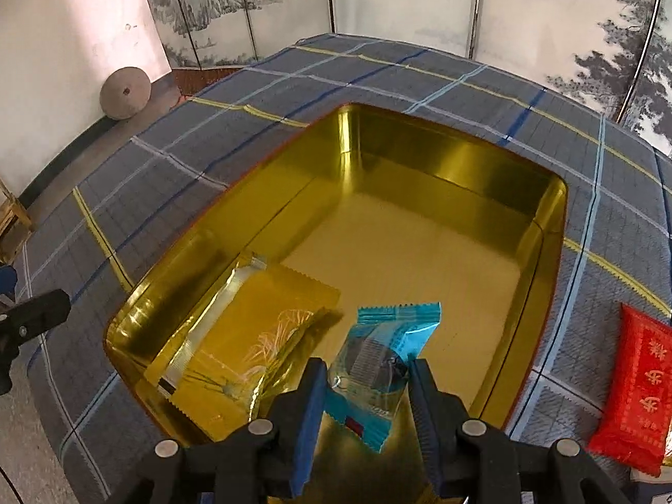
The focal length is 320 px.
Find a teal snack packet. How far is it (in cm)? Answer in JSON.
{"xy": [370, 369], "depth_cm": 11.3}
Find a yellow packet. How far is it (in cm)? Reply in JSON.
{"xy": [232, 362], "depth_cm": 14.4}
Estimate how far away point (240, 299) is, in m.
0.163
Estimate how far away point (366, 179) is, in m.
0.240
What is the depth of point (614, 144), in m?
0.297
